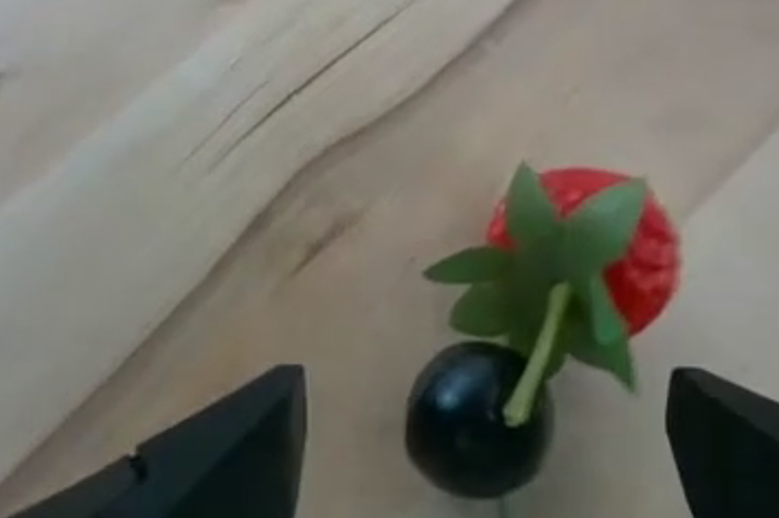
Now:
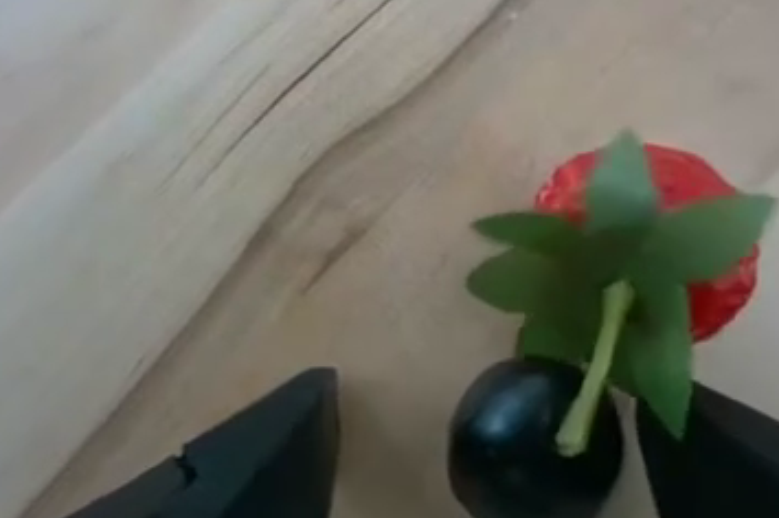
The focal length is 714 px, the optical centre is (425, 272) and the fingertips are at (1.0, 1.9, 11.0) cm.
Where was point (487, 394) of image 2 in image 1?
[441, 371]
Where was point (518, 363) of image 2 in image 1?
[468, 345]
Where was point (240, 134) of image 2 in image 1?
[245, 132]
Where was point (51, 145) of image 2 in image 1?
[76, 131]
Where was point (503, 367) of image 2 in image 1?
[456, 349]
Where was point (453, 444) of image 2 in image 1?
[410, 415]
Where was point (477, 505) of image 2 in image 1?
[430, 469]
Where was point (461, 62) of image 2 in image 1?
[444, 82]
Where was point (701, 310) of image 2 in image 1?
[627, 307]
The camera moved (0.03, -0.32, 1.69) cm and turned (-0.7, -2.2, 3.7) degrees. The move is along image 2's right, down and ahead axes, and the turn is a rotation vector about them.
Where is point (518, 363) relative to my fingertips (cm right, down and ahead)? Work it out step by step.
Same point in image 1: (468, 345)
Lens distortion: small
With the camera's turn undone = (468, 345) rotated by (0.7, 2.2, -3.7) degrees = (500, 333)
Parallax in y = 333 - 363 = -30 px
Pixels from centre = 333 - 272 = 61 px
Depth = (focal length * move down - pixels from centre * move ahead) / parallax = (714 * (-0.32) - 61 * 1.69) / (-30) = (-228.48 - 103.09) / (-30) = -331.57 / (-30) = 11.1 cm
Right of the camera = (x - centre x) * depth / focal length = (518 - 425) * 11.1 / 714 = 1.4 cm
Down from the camera = (y - centre y) * depth / focal length = (363 - 272) * 11.1 / 714 = 1.4 cm
Offset = (right, down, depth) - fingertips = (1.4, 1.4, 11.1) - (1.0, 1.9, 11.0) = (0.4, -0.5, 0.1) cm
Between the fingers? yes
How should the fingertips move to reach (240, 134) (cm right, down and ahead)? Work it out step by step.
Same point in image 1: (245, 132)
Lens distortion: small
With the camera's turn undone = (245, 132) rotated by (0.7, 2.2, -3.7) degrees = (265, 135)
Parallax in x = 265 - 240 = 25 px
Pixels from centre = 265 - 425 = -160 px
Depth = (focal length * move right - pixels from centre * move ahead) / parallax = (714 * 0.03 - (-160) * 1.69) / 25 = (21.42 - (-270.4)) / 25 = 291.82 / 25 = 11.7 cm
Right of the camera = (x - centre x) * depth / focal length = (240 - 425) * 11.7 / 714 = -3.0 cm
Down from the camera = (y - centre y) * depth / focal length = (134 - 272) * 11.7 / 714 = -2.3 cm
Offset = (right, down, depth) - fingertips = (-3.0, -2.3, 11.7) - (1.0, 1.9, 11.0) = (-4.0, -4.2, 0.7) cm
Between the fingers? no
